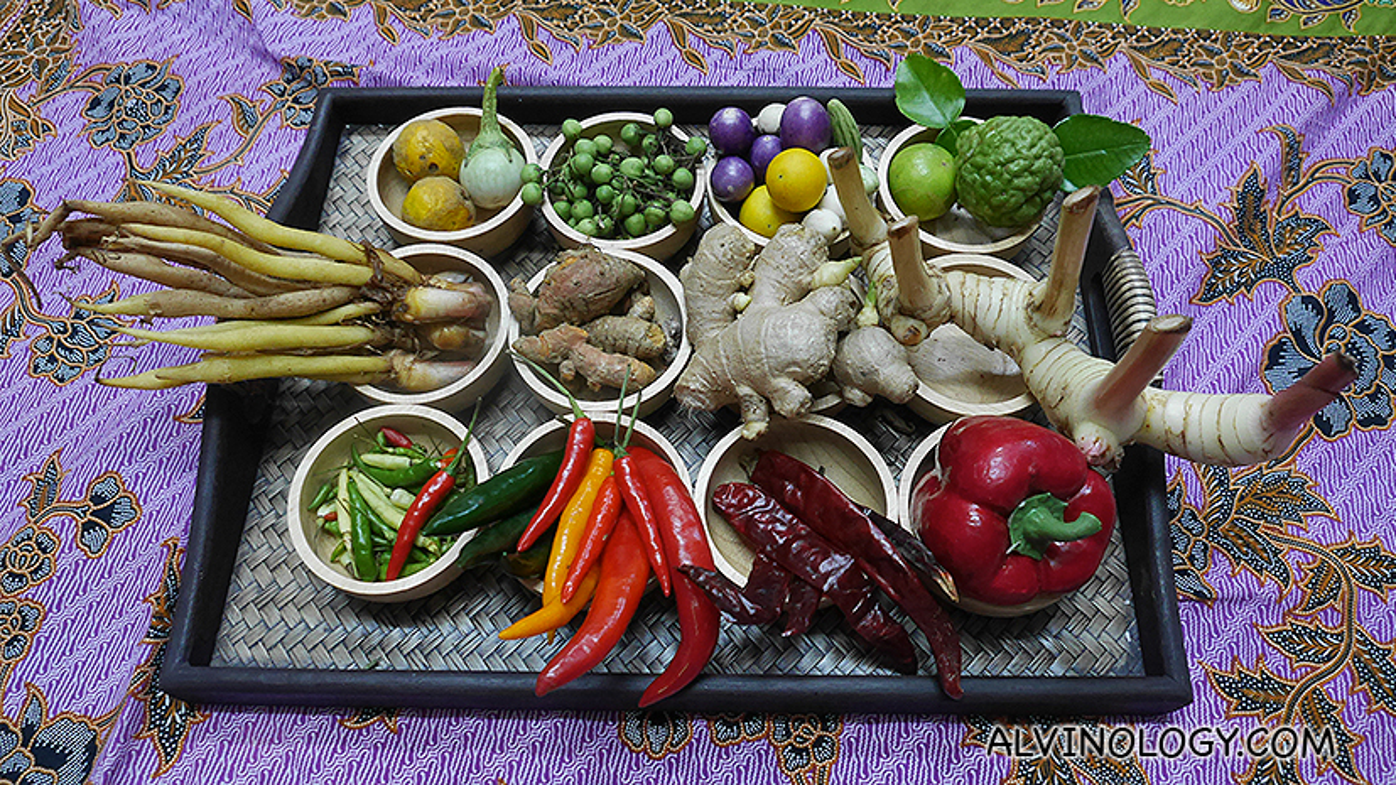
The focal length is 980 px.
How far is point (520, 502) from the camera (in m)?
0.442
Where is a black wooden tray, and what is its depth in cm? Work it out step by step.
Pixel: (625, 679)
Edge pixels: (203, 460), (1165, 544)
Size in pixels = √((1165 − 203)² + (544 − 460)²) = 966 px
Actual size ≈ 42.6 cm
Depth = focal length × actual size ÷ size in pixels = 980 × 42.6 ÷ 966 = 43.2 cm
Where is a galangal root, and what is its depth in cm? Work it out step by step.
Pixel: (1062, 363)
Edge pixels: (849, 227), (1290, 444)
Size in pixels = √((1290 − 849)² + (444 − 227)²) = 491 px
Actual size ≈ 20.6 cm
Depth = focal length × actual size ÷ size in pixels = 980 × 20.6 ÷ 491 = 41.1 cm
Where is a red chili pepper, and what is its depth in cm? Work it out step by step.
Pixel: (684, 588)
Edge pixels: (667, 463), (687, 682)
Size in pixels = √((687 − 667)² + (682 − 463)²) = 220 px
Actual size ≈ 9.5 cm
Depth = focal length × actual size ÷ size in pixels = 980 × 9.5 ÷ 220 = 42.3 cm
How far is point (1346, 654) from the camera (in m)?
0.450
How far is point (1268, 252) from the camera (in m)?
0.548
